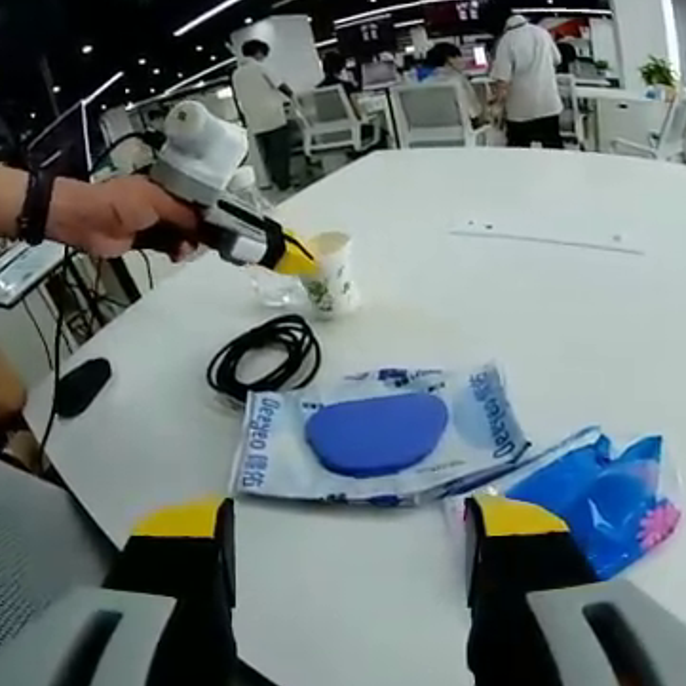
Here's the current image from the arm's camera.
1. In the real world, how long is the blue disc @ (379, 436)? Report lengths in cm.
Approximately 10.0 cm.
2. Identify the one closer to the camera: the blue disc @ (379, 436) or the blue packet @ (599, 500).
The blue packet is in front.
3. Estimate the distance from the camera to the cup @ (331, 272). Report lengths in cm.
41.7 cm or so.
